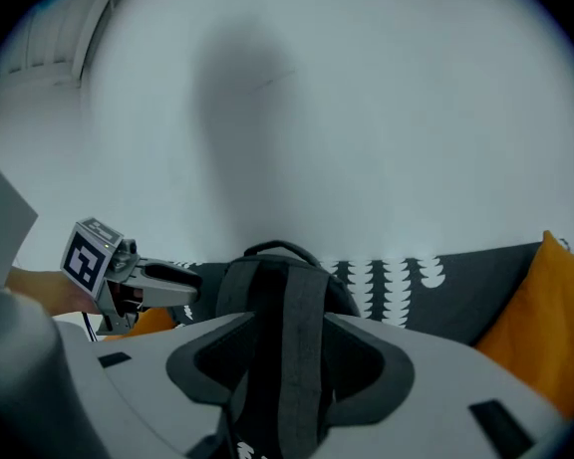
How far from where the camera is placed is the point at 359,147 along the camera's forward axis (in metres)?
0.196

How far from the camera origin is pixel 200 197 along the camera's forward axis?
0.332m

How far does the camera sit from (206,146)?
0.921 ft

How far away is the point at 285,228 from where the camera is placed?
298 mm

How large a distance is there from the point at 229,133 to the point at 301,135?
14.2cm

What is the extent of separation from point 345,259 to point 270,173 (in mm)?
214

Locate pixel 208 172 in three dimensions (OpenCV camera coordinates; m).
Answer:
(-0.173, -0.128, 0.303)

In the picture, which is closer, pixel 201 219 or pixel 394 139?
pixel 394 139

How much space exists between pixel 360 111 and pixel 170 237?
59.5cm

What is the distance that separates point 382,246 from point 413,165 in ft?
0.467

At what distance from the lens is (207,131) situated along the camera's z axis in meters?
0.265

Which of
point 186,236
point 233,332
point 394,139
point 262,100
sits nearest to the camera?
point 233,332

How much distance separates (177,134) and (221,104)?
0.154m

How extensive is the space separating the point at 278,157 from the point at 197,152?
20.0 cm

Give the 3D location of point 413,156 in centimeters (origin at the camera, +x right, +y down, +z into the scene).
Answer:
(18.1, -10.7, 17.0)

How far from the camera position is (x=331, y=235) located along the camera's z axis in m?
0.272

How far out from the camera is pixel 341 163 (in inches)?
8.48

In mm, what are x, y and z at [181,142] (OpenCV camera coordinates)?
(-253, -214, 295)

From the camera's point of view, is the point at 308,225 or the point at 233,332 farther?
the point at 308,225

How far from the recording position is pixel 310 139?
0.215 m

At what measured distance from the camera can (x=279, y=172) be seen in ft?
0.845

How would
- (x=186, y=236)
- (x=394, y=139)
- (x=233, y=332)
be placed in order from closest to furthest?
(x=233, y=332), (x=394, y=139), (x=186, y=236)

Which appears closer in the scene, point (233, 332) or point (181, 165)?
point (233, 332)
